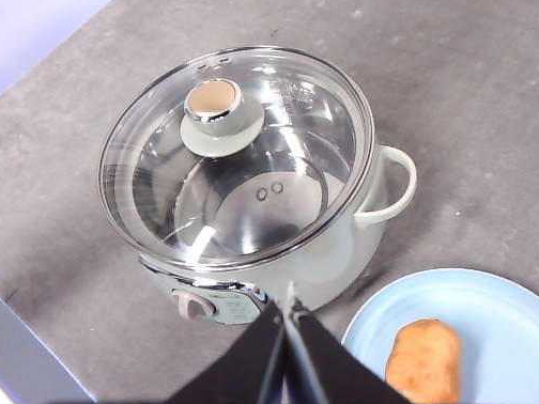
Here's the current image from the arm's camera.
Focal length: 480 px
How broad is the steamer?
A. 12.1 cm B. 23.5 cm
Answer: B
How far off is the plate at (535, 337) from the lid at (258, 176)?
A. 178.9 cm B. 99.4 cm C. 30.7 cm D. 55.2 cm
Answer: C
